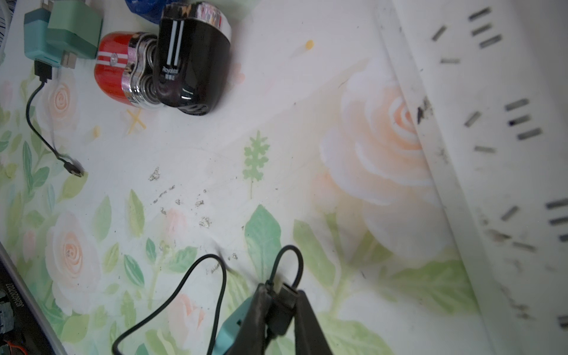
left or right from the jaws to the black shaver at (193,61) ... left
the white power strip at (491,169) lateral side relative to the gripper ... right
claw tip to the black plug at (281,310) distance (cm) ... 0.6
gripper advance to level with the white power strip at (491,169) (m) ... 0.020
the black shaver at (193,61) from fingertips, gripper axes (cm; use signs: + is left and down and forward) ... (6.2, -9.8, 10.1)
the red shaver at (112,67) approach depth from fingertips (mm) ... 126
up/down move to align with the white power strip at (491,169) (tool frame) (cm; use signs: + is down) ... -5.5
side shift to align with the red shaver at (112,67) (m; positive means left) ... 0.141
